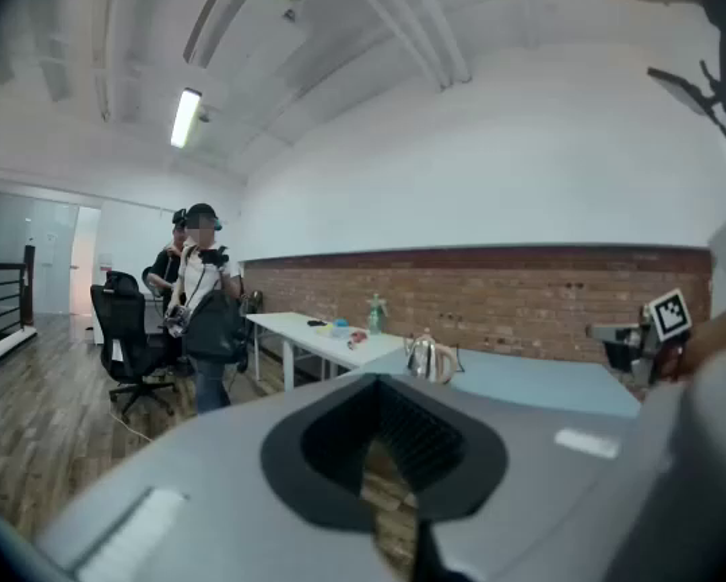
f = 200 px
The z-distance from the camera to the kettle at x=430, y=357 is 28.0 in.
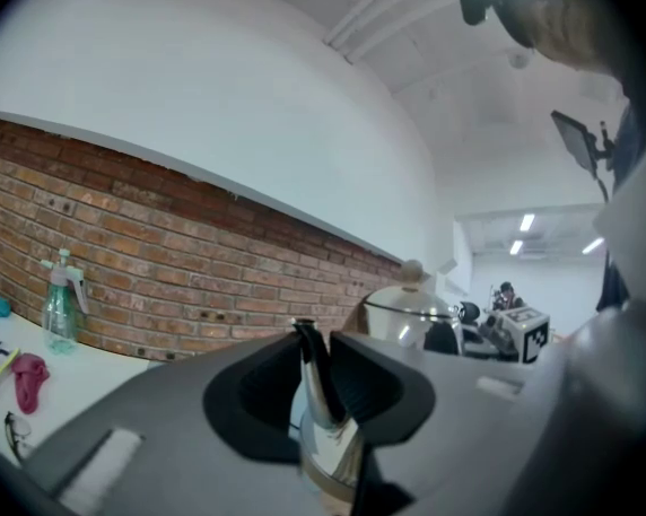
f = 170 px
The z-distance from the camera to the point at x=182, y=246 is 17.8 in.
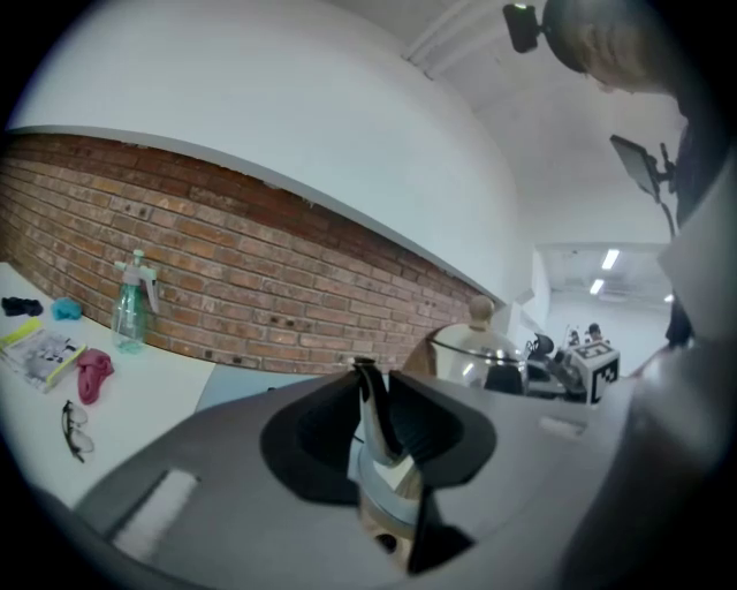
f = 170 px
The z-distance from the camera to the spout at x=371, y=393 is 3.9 in.
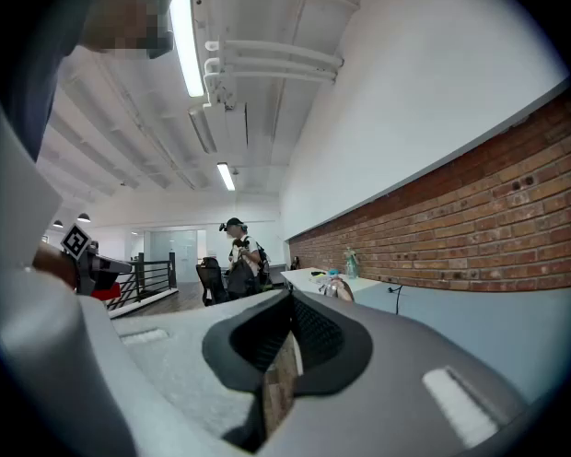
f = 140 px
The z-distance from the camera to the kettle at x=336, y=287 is 20.8 in.
